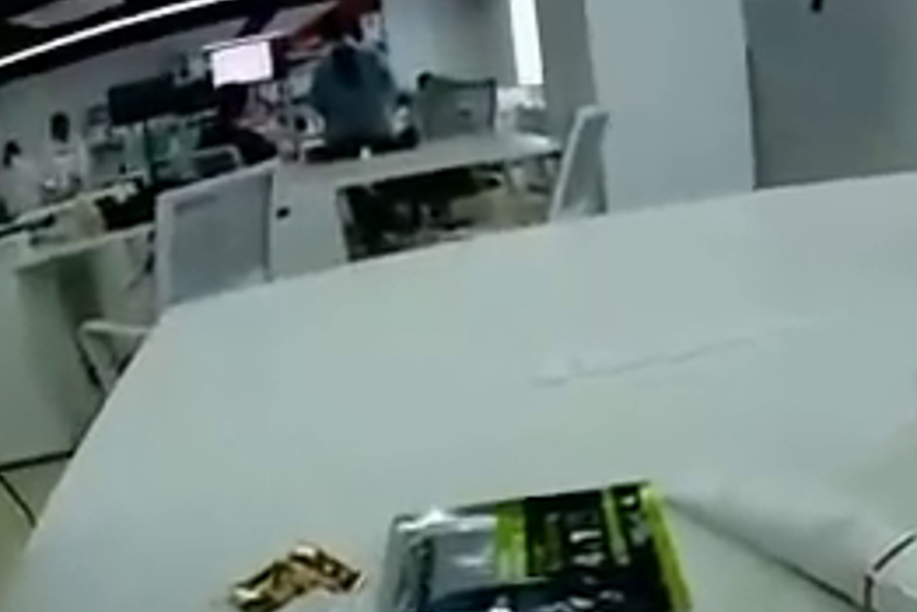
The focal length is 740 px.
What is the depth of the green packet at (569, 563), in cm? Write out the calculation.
Physical span ≈ 16.0 cm
Opposite edges: (382, 588), (674, 550)
Span in the image = sqrt((674 - 382)^2 + (588 - 550)^2) = 294 px
Depth = focal length * physical span / span in the image = 740 * 16.0 / 294 = 40.3 cm
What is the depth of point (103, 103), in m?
4.808
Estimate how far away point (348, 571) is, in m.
0.399
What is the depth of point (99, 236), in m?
2.128
